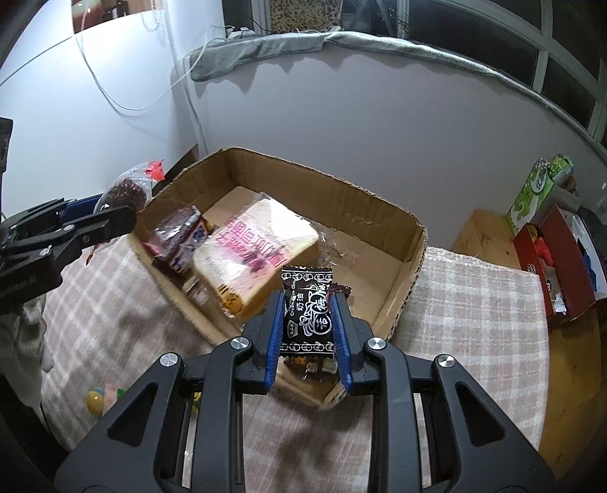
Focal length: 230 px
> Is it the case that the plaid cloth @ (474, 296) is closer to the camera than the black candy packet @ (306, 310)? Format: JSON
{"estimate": false}
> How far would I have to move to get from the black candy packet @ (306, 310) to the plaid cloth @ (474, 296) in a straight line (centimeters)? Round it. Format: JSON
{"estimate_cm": 20}
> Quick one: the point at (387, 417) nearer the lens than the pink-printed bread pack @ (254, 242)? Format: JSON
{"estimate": true}
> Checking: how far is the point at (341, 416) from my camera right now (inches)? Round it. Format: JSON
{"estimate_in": 6}
